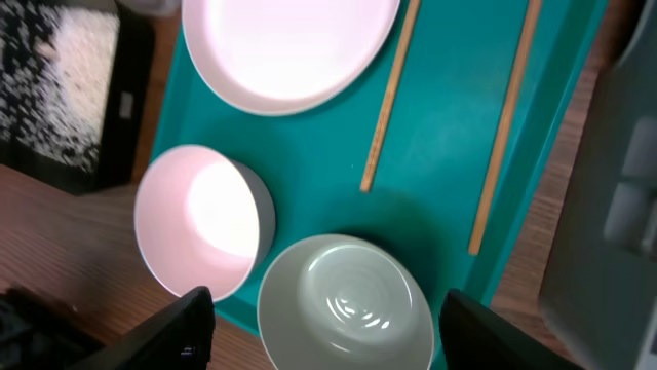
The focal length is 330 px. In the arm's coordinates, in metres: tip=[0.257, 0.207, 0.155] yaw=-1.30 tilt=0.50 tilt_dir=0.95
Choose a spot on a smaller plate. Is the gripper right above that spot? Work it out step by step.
Smaller plate: pixel (281, 51)
Spot straight below the gripper: (396, 221)
Gap right in the picture ≈ -0.093 m
Gap up in the picture ≈ 0.134 m
Picture right, in the arm's axes = (cos(yaw), sin(yaw)) = (cos(-1.30), sin(-1.30)) = (0.267, -0.964)
Picture up, in the arm's axes = (-sin(yaw), cos(yaw)) = (0.964, 0.267)
Move = gap right × picture right + gap up × picture up = -0.093 × (0.267, -0.964) + 0.134 × (0.964, 0.267) = (0.104, 0.125) m
New position = tip + move = (0.257, 0.207) + (0.104, 0.125) = (0.361, 0.332) m
Length of the move = √(0.104² + 0.125²) = 0.163 m
Lined up (within 0.02 m)? 0.163 ≥ 0.02, so no
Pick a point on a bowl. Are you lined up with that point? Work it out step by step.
Bowl: pixel (203, 205)
Spot straight below the gripper: (396, 221)
Gap right in the picture ≈ -0.173 m
Gap up in the picture ≈ 0.005 m
Picture right, in the arm's axes = (cos(yaw), sin(yaw)) = (cos(-1.30), sin(-1.30)) = (0.267, -0.964)
Picture up, in the arm's axes = (-sin(yaw), cos(yaw)) = (0.964, 0.267)
Move = gap right × picture right + gap up × picture up = -0.173 × (0.267, -0.964) + 0.005 × (0.964, 0.267) = (-0.041, 0.168) m
New position = tip + move = (0.257, 0.207) + (-0.041, 0.168) = (0.216, 0.375) m
Length of the move = √((-0.041)² + 0.168²) = 0.173 m
Lined up (within 0.02 m)? 0.173 ≥ 0.02, so no
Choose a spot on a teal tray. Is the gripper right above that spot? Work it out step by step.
Teal tray: pixel (304, 149)
Spot straight below the gripper: (396, 221)
Gap right in the picture ≈ -0.073 m
Gap up in the picture ≈ 0.055 m
Picture right, in the arm's axes = (cos(yaw), sin(yaw)) = (cos(-1.30), sin(-1.30)) = (0.267, -0.964)
Picture up, in the arm's axes = (-sin(yaw), cos(yaw)) = (0.964, 0.267)
Move = gap right × picture right + gap up × picture up = -0.073 × (0.267, -0.964) + 0.055 × (0.964, 0.267) = (0.034, 0.085) m
New position = tip + move = (0.257, 0.207) + (0.034, 0.085) = (0.291, 0.292) m
Length of the move = √(0.034² + 0.085²) = 0.092 m
Lined up (within 0.02 m)? 0.092 ≥ 0.02, so no
